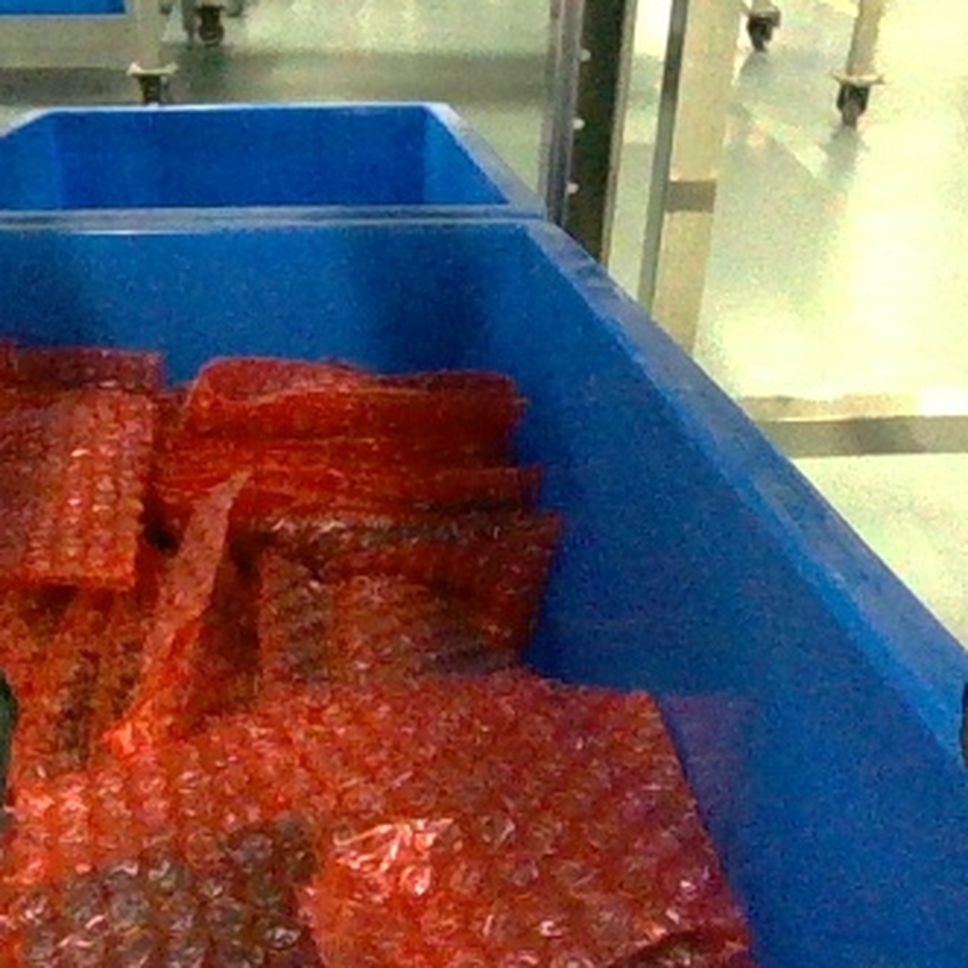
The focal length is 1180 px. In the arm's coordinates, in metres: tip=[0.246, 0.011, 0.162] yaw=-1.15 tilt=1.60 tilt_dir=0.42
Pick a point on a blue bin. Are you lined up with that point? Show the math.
Blue bin: pixel (793, 606)
Where the gripper would land if it went straight down: below the image
Offset right in the image ≈ 0.074 m
Offset up in the image ≈ 0.116 m
Image right, in the arm's axes = (cos(yaw), sin(yaw)) = (cos(-1.15), sin(-1.15)) = (0.408, -0.913)
Image up, in the arm's axes = (-sin(yaw), cos(yaw)) = (0.913, 0.408)
Move = offset right × image right + offset up × image up = 0.074 × (0.408, -0.913) + 0.116 × (0.913, 0.408) = (0.136, -0.020) m
Target = tip + move = (0.246, 0.011) + (0.136, -0.020) = (0.382, -0.009) m
Distance to move = √(0.136² + (-0.020)²) = 0.137 m
Lined up (within 0.02 m)? 0.137 ≥ 0.02, so no
